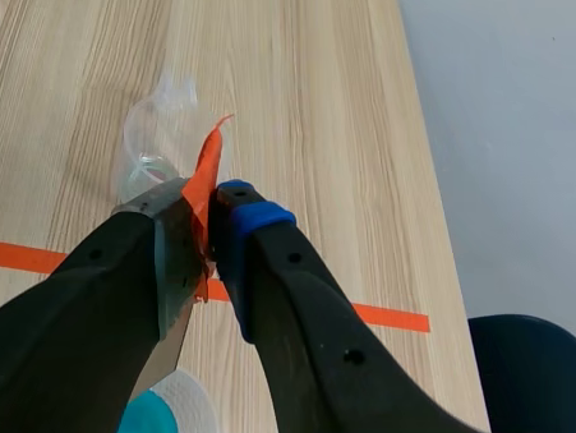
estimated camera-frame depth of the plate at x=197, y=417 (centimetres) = 41.3
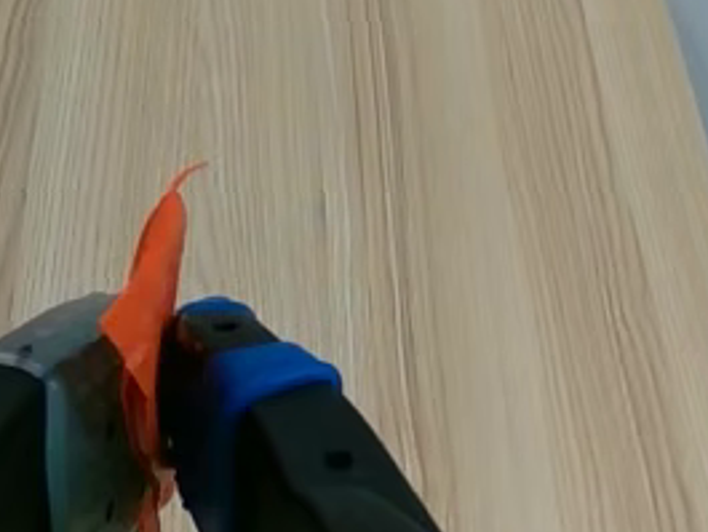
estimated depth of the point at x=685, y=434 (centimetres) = 52.4
